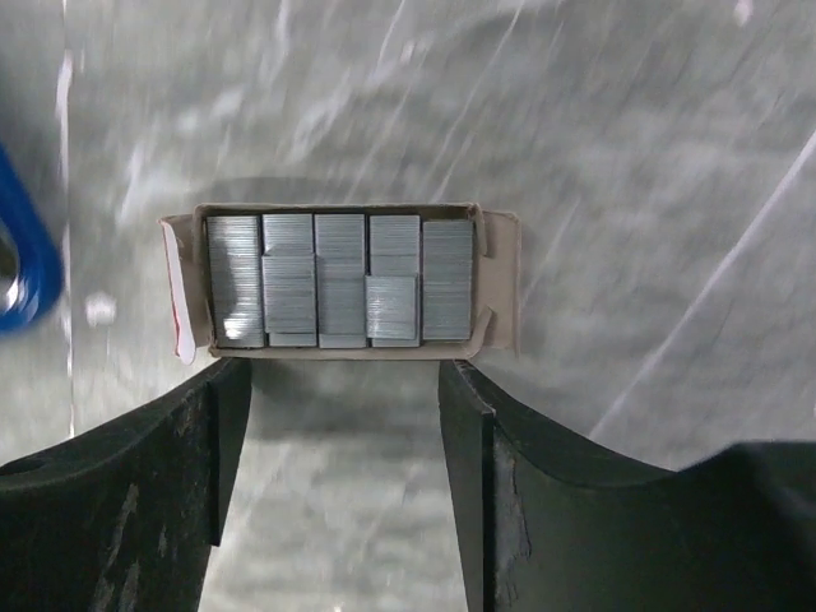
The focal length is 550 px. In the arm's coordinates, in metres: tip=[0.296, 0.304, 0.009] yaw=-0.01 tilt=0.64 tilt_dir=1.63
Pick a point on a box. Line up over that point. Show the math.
Box: pixel (495, 279)
Going straight down, the gripper lands at: (344, 367)
Gap right in the image ≈ 0.040 m
Gap up in the image ≈ 0.025 m
Image right, in the arm's axes = (cos(yaw), sin(yaw)) = (cos(-0.01), sin(-0.01)) = (1.000, -0.010)
Image up, in the arm's axes = (-sin(yaw), cos(yaw)) = (0.010, 1.000)
Move = gap right × image right + gap up × image up = 0.040 × (1.000, -0.010) + 0.025 × (0.010, 1.000) = (0.040, 0.025) m
New position = tip + move = (0.296, 0.304) + (0.040, 0.025) = (0.336, 0.329) m
Distance to move = √(0.040² + 0.025²) = 0.047 m
Lined up before the move (within 0.02 m)? 0.047 ≥ 0.02, so no
